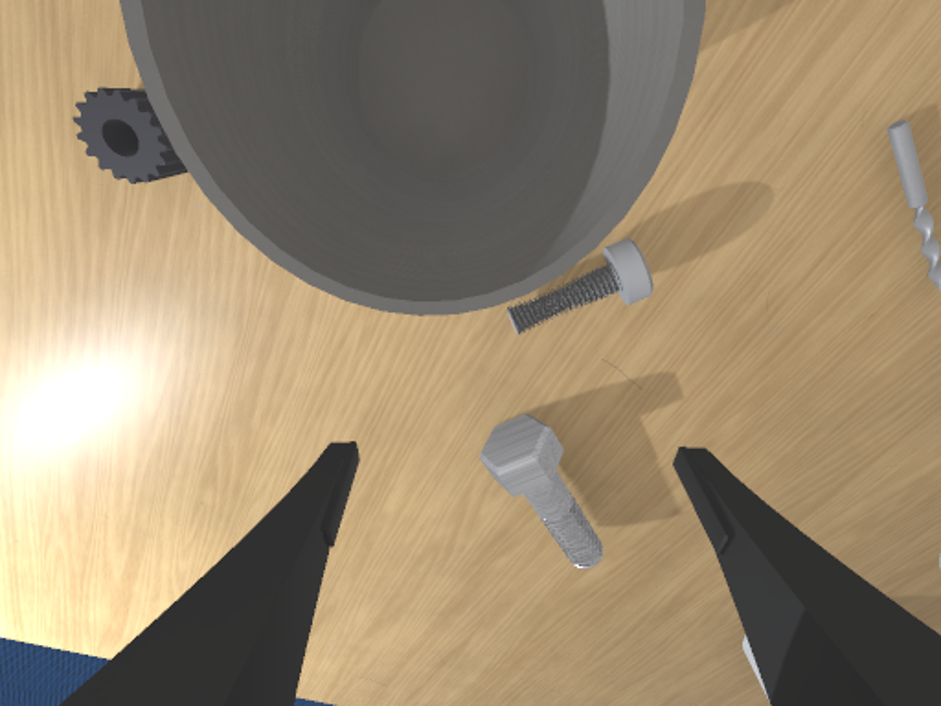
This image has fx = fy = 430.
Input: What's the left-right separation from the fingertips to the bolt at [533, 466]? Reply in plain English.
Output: Around 1.5 cm to the right.
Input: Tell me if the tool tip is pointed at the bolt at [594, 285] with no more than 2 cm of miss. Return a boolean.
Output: false
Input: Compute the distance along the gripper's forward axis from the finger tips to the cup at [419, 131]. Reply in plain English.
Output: 8.6 cm in the pointing direction.
